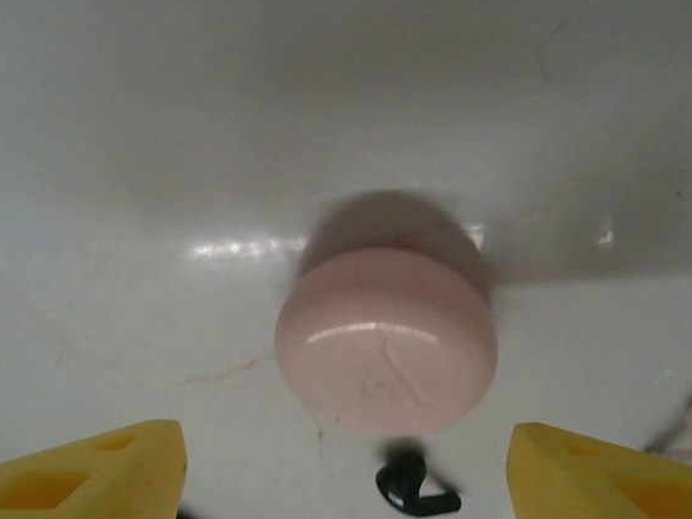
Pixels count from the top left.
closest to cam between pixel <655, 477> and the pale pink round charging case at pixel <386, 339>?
pixel <655, 477>
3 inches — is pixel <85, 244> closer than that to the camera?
no
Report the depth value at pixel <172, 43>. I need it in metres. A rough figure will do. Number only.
0.09
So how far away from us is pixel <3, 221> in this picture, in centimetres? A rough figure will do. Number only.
12
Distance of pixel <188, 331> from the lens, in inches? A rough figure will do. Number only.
5
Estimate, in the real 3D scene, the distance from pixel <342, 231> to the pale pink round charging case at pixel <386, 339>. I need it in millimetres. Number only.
26
